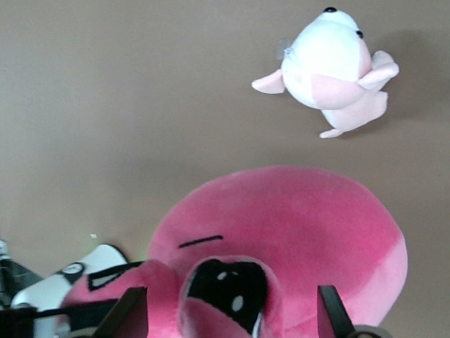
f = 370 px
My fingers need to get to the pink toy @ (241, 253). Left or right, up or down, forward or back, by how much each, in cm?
Right 0 centimetres; up 1 centimetre; forward 4 centimetres
